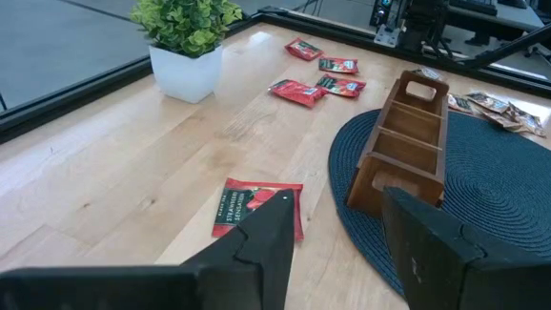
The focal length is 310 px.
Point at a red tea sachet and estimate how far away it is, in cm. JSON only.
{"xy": [346, 87], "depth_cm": 51.8}
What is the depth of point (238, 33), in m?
0.662
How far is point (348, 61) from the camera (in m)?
0.605
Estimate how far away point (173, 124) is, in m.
0.369
